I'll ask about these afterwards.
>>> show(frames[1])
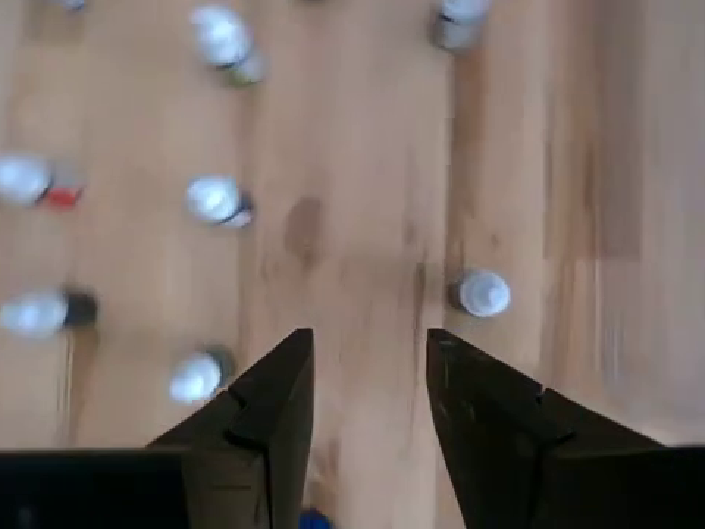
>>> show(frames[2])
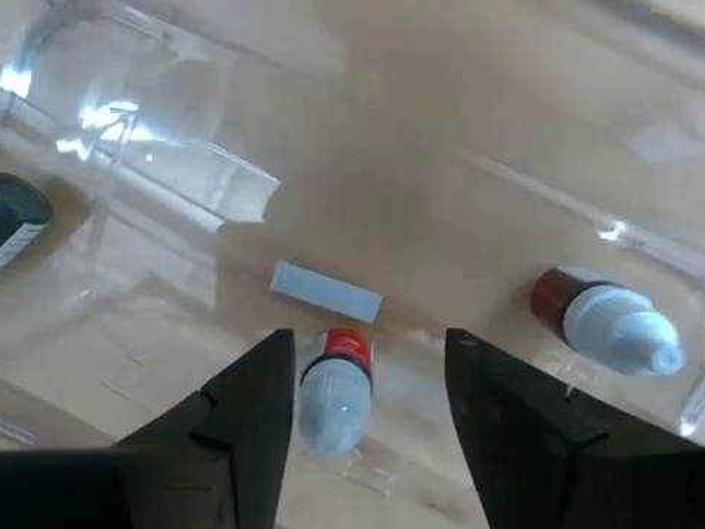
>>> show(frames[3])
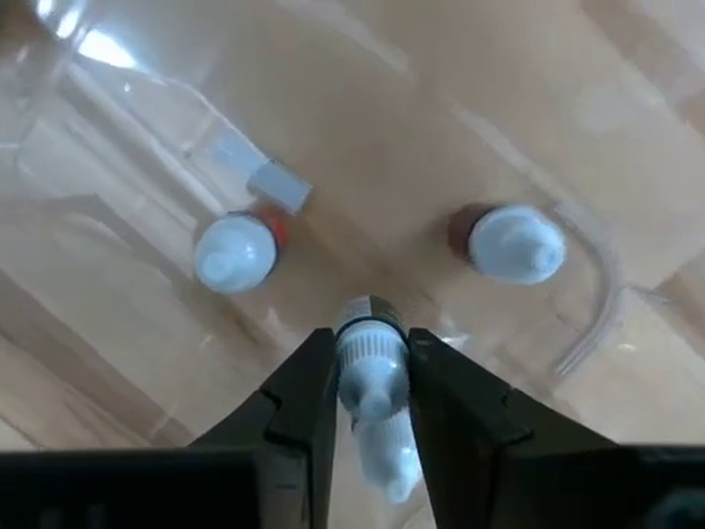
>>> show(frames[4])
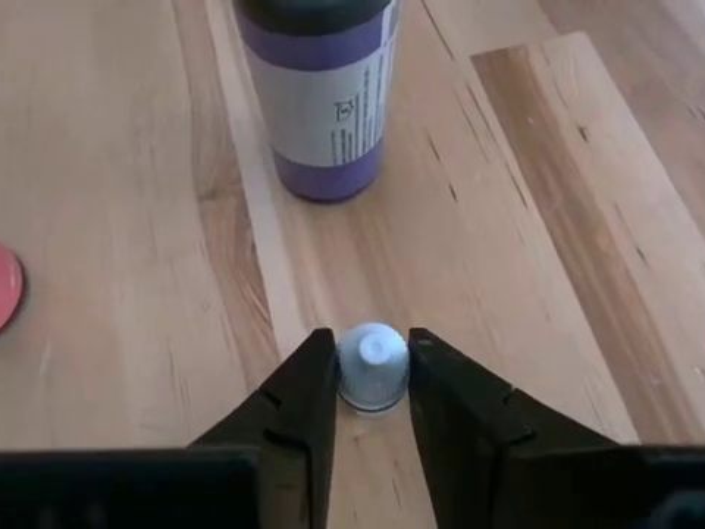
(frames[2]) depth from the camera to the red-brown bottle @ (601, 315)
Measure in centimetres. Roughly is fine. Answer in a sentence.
The z-distance from the camera to the red-brown bottle @ (601, 315) is 10 centimeters.
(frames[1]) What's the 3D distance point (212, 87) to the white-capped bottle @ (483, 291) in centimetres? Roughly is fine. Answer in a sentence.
The 3D distance between point (212, 87) and the white-capped bottle @ (483, 291) comes to 16 centimeters.
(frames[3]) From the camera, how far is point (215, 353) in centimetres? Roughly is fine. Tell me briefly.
Point (215, 353) is at a depth of 15 centimeters.
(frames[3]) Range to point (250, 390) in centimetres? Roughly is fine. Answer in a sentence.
From where the picture was taken, point (250, 390) is about 16 centimeters away.
